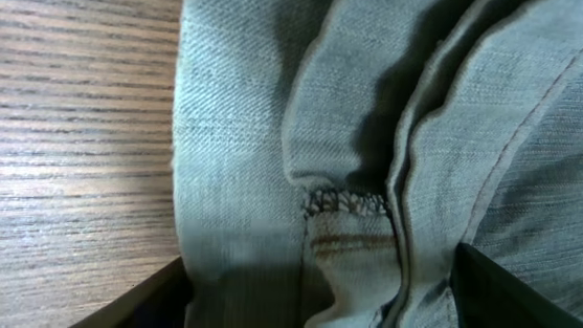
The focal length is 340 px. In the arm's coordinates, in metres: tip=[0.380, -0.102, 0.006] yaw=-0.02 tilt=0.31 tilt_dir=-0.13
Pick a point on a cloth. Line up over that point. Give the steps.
Cloth: pixel (458, 124)
Going straight down, the gripper lands at: (332, 260)
Offset right in the image ≈ 0.034 m
Offset up in the image ≈ 0.038 m
Image right, in the arm's axes = (cos(yaw), sin(yaw)) = (cos(-0.02), sin(-0.02)) = (1.000, -0.020)
Image up, in the arm's axes = (-sin(yaw), cos(yaw)) = (0.020, 1.000)
Move = offset right × image right + offset up × image up = 0.034 × (1.000, -0.020) + 0.038 × (0.020, 1.000) = (0.035, 0.037) m
New position = tip + move = (0.380, -0.102) + (0.035, 0.037) = (0.415, -0.065) m
Distance to move = √(0.035² + 0.037²) = 0.051 m
Lined up before the move (within 0.02 m)? 0.051 ≥ 0.02, so no
